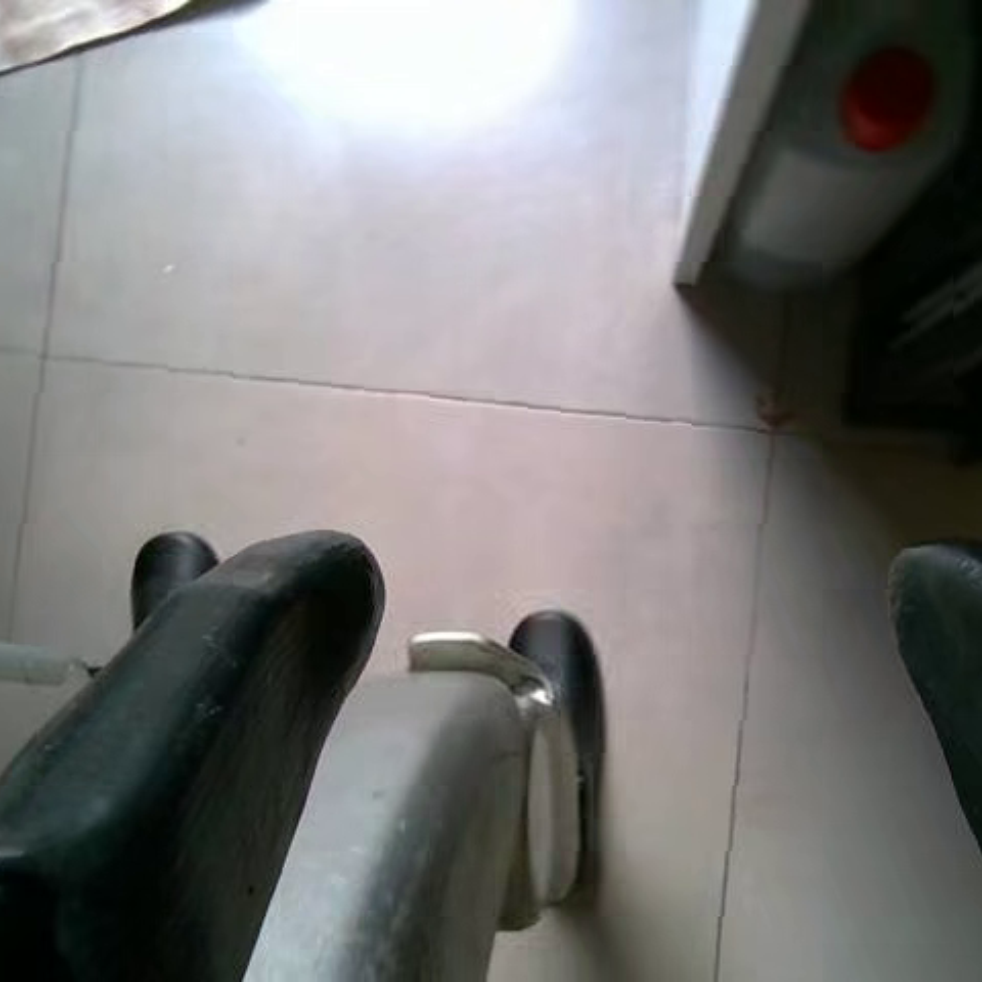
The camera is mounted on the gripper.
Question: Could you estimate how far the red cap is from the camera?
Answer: 0.380 m

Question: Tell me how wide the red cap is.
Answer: 0.041 m

